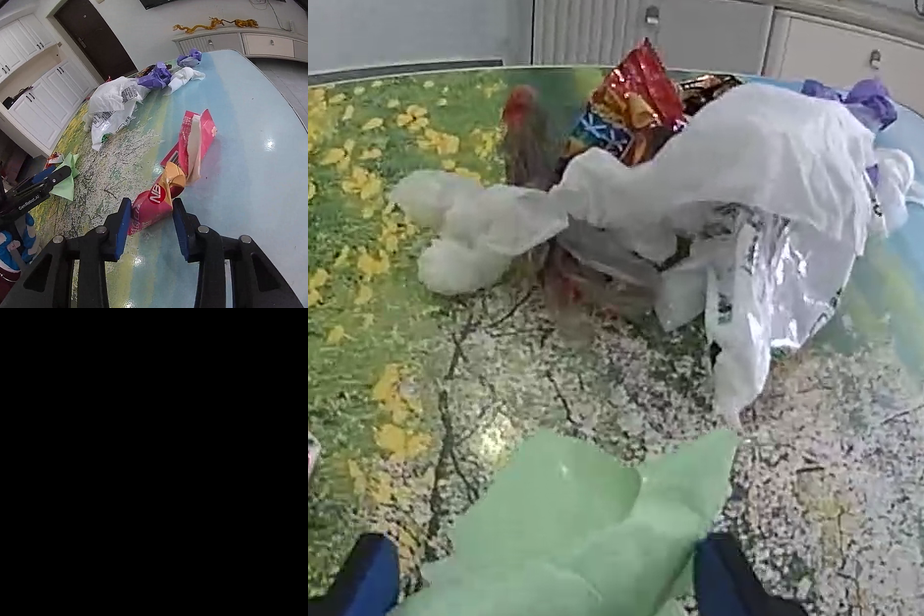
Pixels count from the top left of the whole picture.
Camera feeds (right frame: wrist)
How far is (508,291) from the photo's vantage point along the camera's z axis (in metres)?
0.22

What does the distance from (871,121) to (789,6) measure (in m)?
1.22

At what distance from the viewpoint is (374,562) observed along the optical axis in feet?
0.30

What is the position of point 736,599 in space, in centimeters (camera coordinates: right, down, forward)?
(2.0, 4.6, 8.8)

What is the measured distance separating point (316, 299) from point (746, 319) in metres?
0.15

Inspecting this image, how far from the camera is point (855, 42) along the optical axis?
4.736 ft

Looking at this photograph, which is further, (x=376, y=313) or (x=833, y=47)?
(x=833, y=47)

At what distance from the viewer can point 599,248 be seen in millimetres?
213

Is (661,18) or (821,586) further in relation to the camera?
(661,18)

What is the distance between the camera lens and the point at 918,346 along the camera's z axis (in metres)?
0.23

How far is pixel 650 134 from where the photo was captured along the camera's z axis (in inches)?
8.73

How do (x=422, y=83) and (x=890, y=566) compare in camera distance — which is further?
(x=422, y=83)

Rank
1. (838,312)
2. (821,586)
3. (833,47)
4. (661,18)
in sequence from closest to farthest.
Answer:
1. (821,586)
2. (838,312)
3. (661,18)
4. (833,47)

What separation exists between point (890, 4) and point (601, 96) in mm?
1913

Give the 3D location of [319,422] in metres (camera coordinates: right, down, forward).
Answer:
(-0.090, 0.033, 0.165)

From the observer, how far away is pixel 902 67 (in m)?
1.50

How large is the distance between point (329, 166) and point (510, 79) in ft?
0.52

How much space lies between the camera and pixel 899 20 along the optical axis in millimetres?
1522

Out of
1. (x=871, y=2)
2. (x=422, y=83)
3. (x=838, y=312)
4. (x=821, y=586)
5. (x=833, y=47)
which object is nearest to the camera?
(x=821, y=586)

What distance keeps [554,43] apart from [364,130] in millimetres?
1132

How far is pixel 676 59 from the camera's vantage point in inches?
55.53

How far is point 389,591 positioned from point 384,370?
3.92 inches

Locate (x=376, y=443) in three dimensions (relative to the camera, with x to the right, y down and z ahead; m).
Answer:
(-0.069, 0.038, 0.163)
